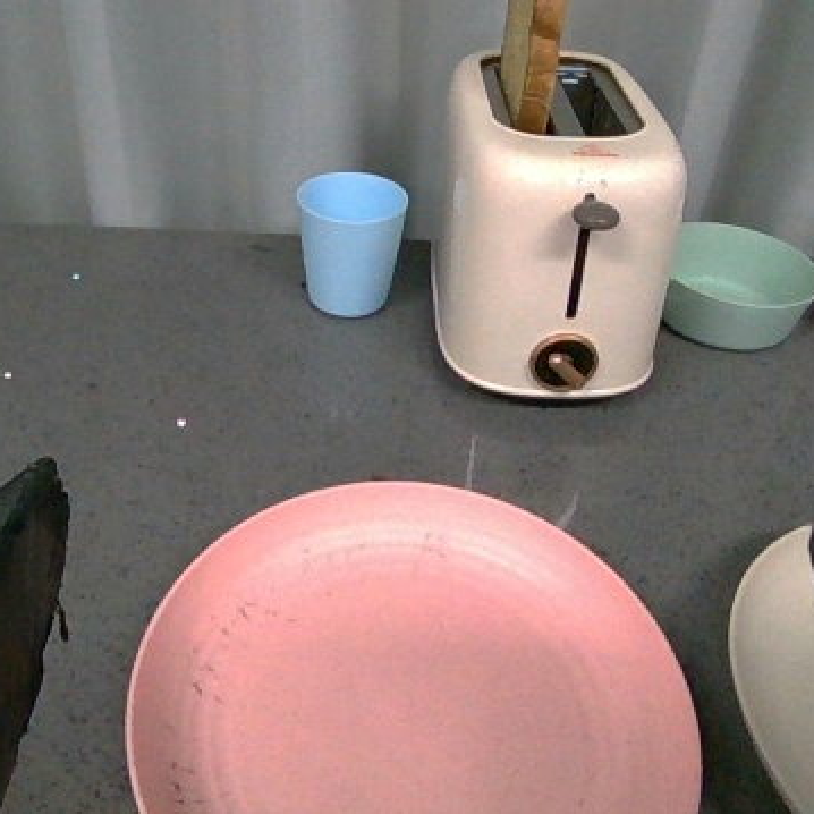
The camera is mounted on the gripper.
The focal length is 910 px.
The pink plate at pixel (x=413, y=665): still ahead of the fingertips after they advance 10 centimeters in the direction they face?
Yes
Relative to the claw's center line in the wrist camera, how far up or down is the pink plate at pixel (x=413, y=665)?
According to the wrist camera, the pink plate at pixel (x=413, y=665) sits relative to the claw's center line at 26.9 centimeters down.
